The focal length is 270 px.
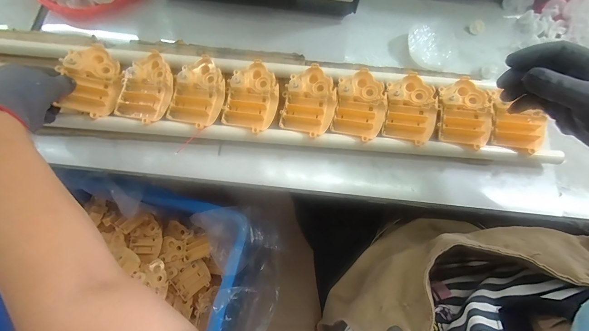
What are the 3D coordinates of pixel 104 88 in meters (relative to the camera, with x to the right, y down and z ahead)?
(-0.262, -0.106, 0.373)

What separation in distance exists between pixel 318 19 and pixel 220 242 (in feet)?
1.330

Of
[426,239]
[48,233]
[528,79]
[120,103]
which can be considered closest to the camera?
[48,233]

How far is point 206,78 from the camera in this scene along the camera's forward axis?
15.25 inches

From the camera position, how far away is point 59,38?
0.416 meters

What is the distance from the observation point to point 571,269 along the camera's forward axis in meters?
0.211

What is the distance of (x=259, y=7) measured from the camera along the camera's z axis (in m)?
0.442

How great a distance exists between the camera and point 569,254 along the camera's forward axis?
237 millimetres

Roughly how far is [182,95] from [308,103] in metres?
0.176

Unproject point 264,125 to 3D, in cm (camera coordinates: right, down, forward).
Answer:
(-4.1, -5.5, 36.7)

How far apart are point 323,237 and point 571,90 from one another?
39.7 cm

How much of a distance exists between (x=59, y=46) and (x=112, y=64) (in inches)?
4.34

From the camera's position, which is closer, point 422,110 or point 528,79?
point 528,79

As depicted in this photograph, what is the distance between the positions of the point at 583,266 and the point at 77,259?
40.4 centimetres

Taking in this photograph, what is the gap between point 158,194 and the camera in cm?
44.9

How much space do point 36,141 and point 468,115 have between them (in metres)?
0.606

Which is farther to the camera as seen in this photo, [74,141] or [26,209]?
[74,141]

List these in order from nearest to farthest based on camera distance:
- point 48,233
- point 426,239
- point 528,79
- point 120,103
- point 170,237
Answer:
point 48,233 → point 528,79 → point 120,103 → point 426,239 → point 170,237

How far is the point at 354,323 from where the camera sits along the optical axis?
0.252 metres

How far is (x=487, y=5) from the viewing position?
1.543 feet

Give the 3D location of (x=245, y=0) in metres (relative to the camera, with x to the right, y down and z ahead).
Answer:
(-0.079, -0.265, 0.433)

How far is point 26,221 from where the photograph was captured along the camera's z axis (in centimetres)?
21.0
